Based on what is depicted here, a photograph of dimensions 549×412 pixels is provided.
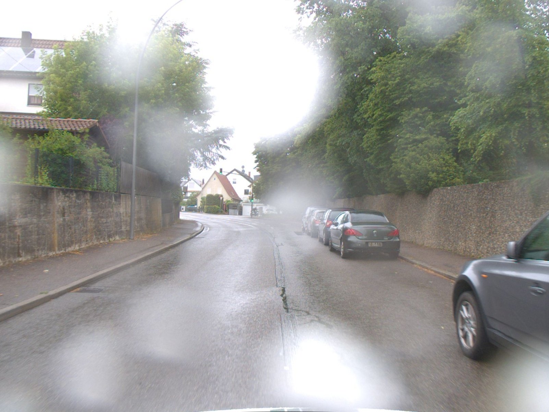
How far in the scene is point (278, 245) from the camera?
845 inches

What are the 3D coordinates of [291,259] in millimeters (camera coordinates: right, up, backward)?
(484, -1480, -16190)

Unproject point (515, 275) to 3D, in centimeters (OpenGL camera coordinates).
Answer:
(209, -57, -477)

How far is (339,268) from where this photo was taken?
13.9 meters

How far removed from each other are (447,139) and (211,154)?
3111 centimetres

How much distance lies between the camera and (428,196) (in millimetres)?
22154

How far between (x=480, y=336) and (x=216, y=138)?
48.0 m

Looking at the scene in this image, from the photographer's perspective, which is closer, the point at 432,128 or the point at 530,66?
the point at 530,66

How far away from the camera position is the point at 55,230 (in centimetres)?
1478

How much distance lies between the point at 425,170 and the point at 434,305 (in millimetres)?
13447

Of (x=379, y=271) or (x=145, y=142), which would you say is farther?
(x=145, y=142)

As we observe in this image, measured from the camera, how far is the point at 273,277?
40.0 ft

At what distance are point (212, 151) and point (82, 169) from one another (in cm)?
3599

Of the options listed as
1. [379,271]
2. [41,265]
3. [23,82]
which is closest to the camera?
[41,265]

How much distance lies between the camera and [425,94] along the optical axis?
23371 millimetres

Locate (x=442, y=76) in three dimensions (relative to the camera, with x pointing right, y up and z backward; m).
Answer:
(7.22, 5.31, -23.61)

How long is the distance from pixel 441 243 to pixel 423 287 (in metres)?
9.87

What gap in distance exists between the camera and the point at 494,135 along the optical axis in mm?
14328

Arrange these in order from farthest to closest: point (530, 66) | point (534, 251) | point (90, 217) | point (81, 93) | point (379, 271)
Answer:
1. point (81, 93)
2. point (90, 217)
3. point (530, 66)
4. point (379, 271)
5. point (534, 251)

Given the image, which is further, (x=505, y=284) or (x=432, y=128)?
(x=432, y=128)

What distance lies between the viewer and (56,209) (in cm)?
1487

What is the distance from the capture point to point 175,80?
89.9ft

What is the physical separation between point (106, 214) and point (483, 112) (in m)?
12.7
